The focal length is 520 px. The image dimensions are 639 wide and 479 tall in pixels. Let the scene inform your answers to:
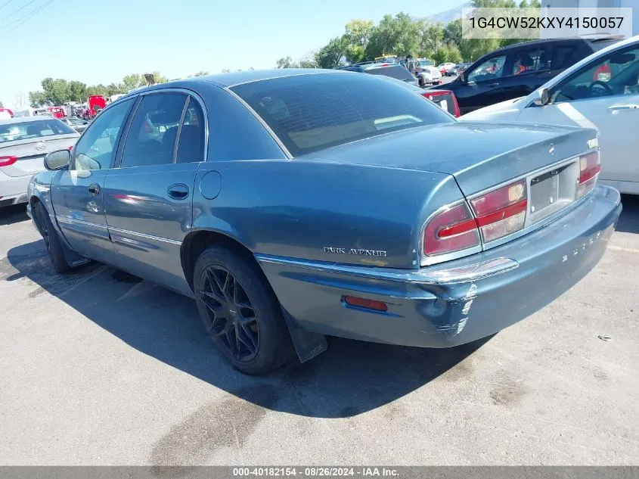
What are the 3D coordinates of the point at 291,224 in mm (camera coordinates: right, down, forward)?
(-127, -69, 2379)

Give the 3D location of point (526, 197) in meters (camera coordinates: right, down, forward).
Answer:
(0.93, -0.19, 2.34)

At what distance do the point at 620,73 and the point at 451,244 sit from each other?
4.12 m

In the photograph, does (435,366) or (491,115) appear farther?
(491,115)

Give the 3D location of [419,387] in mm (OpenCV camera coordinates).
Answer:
(519, 767, 2721)

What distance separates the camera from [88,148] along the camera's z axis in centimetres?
439

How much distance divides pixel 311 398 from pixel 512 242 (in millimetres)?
1294

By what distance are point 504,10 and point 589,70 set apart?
170 feet

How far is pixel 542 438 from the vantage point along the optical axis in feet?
7.35

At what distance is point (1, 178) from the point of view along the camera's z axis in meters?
7.66

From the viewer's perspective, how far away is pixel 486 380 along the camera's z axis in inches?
106

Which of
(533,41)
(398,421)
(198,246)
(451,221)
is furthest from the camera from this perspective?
(533,41)

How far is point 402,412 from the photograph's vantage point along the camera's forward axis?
2.54 m

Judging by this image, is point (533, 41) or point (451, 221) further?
point (533, 41)

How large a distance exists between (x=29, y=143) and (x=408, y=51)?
70.9 metres

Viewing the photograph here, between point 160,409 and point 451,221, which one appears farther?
point 160,409

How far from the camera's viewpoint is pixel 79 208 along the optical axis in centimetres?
427

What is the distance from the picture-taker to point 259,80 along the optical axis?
3.18 m

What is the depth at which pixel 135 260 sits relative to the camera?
3756 millimetres

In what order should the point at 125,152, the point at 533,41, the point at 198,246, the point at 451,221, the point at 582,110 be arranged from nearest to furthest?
the point at 451,221 → the point at 198,246 → the point at 125,152 → the point at 582,110 → the point at 533,41

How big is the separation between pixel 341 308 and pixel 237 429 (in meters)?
0.85

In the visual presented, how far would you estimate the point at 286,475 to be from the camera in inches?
88.3

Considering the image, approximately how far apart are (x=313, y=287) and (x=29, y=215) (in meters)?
4.66
